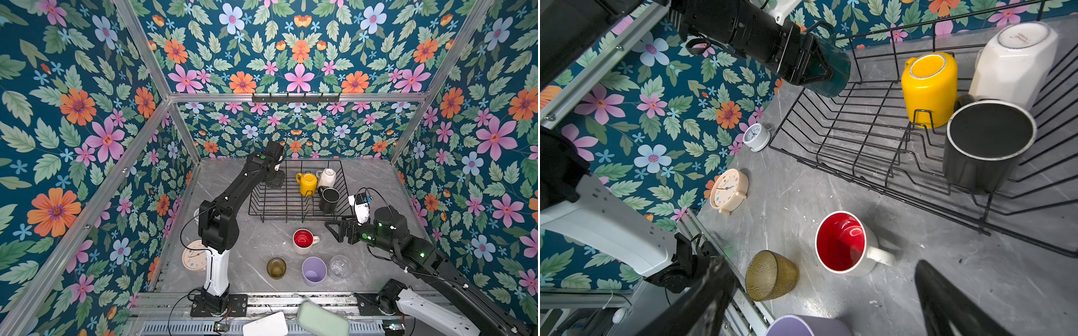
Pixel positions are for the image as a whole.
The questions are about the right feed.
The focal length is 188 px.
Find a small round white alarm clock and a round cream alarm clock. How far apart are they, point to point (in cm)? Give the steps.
Small round white alarm clock: pixel (756, 136), depth: about 60.6 cm
Round cream alarm clock: pixel (728, 190), depth: about 57.0 cm
Offset across the image: about 17.4 cm
Depth offset = 60.6 - 57.0 = 3.6 cm
Total distance = sqrt(offset across the image^2 + depth offset^2) = sqrt(17.4^2 + 3.6^2) = 17.8 cm
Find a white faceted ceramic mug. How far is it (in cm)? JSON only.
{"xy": [1021, 38], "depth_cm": 23.1}
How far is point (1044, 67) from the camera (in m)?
0.228
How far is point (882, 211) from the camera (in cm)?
35.5
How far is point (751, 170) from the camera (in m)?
0.617
